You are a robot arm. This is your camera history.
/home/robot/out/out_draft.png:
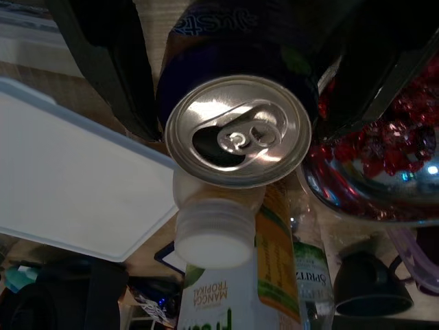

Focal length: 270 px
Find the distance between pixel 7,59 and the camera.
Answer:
About 0.197 m.
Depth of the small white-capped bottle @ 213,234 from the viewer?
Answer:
About 0.131 m.
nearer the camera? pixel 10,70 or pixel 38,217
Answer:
Pixel 10,70.
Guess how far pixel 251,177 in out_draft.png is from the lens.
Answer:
About 0.103 m.
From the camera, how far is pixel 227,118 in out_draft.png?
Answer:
About 0.080 m.
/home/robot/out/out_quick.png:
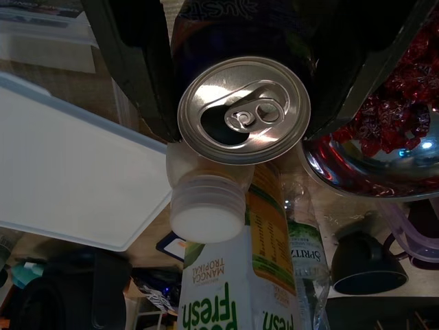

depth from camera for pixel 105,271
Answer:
About 0.462 m.
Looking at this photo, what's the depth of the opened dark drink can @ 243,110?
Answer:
About 0.085 m.
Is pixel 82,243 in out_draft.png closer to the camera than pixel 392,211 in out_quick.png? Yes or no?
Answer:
No.
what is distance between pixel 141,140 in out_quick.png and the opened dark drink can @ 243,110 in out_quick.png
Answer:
About 0.151 m.
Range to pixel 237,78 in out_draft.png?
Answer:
About 0.071 m.
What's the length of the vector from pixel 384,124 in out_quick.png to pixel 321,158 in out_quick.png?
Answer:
About 0.050 m.
